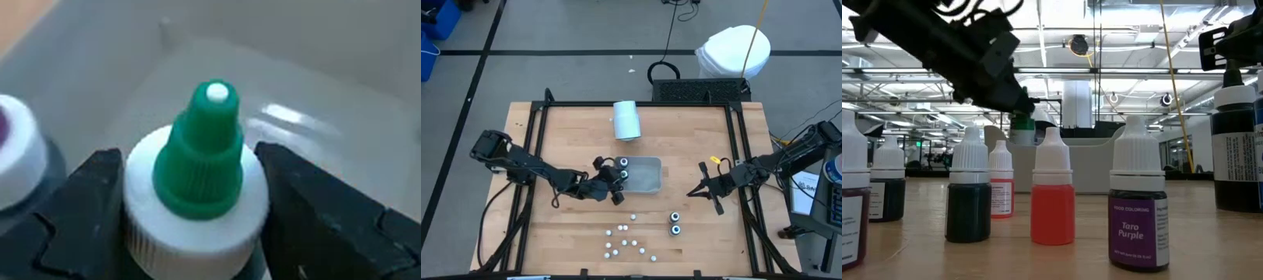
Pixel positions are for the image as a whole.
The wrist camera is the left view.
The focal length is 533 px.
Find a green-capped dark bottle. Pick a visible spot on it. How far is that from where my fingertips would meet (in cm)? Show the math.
Where the fingertips would meet: at (184, 160), depth ≈ 11.0 cm
Green-capped dark bottle: at (192, 197), depth ≈ 8.4 cm
Forward = object depth - fingertip depth = 8.4 - 11.0 = -2.6 cm
Right of the fingertips ≈ -0.1 cm
Down from the fingertips ≈ 0.1 cm
Distance = sqrt(forward^2 + right^2 + down^2) = sqrt((-2.6)^2 + (-0.1)^2 + 0.1^2) = 2.6 cm
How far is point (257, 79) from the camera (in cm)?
25.8
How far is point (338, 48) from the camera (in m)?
0.237
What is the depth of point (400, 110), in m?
0.233
